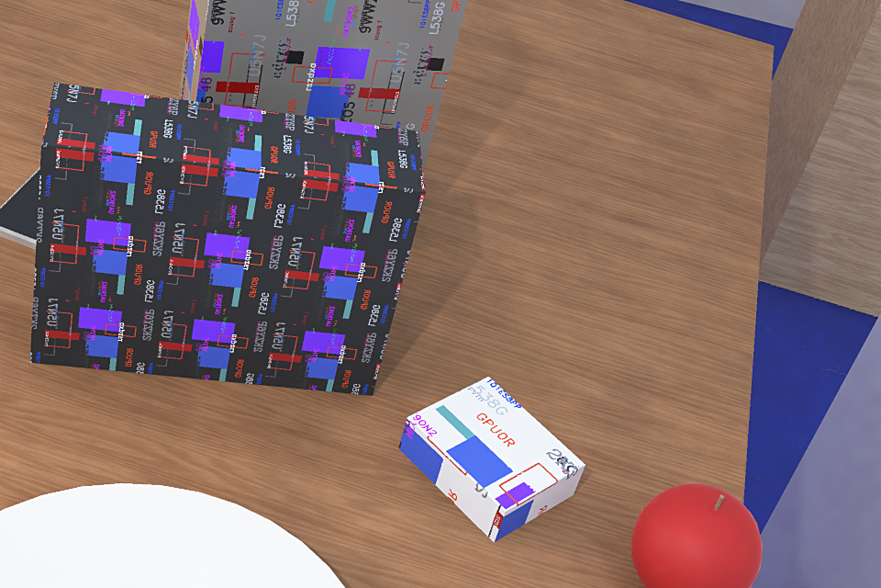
What is the depth value of the box at (219, 241)?
A) 83.4cm
B) 35.1cm
C) 54.1cm
A
What distance separates the box at (219, 241) from point (27, 69)?
A) 68.6cm
B) 18.5cm
C) 35.6cm
C
How distant is point (682, 499) from point (449, 131)?
A) 26.3cm
B) 43.5cm
C) 15.9cm
D) 72.0cm
B
Depth-wise, point (449, 131) or point (313, 348): which comes first?
A) point (313, 348)
B) point (449, 131)
A
In this picture, how far from the camera is point (491, 89)?
A) 122.5cm
B) 260.7cm
A
